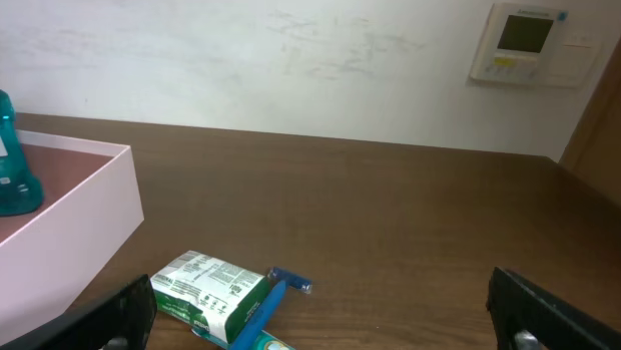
Input: Which is the far one, the spot at x=29, y=101 or the spot at x=448, y=253? Answer in a sentence.
Output: The spot at x=29, y=101 is the more distant one.
Input: Work out how far the spot at x=117, y=7 is from the spot at x=282, y=11. Tell me briefly.
Output: Approximately 26.0 cm.
Input: Identify whichever of the spot at x=574, y=164 and the spot at x=282, y=11 lies farther from the camera. Answer in a sentence.
Output: The spot at x=574, y=164 is farther.
